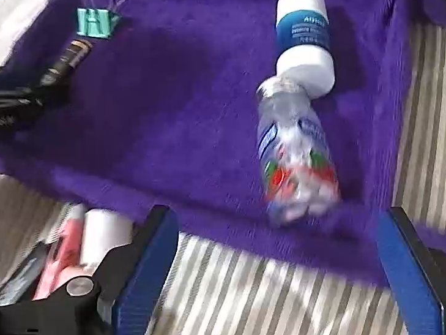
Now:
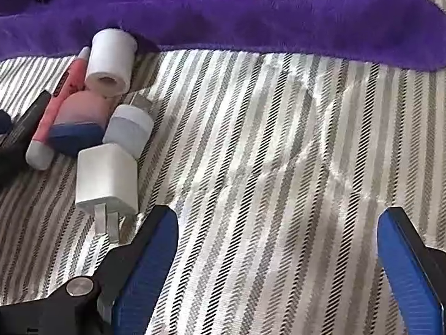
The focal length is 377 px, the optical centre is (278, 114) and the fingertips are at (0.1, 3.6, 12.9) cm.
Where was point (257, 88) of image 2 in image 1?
[258, 300]
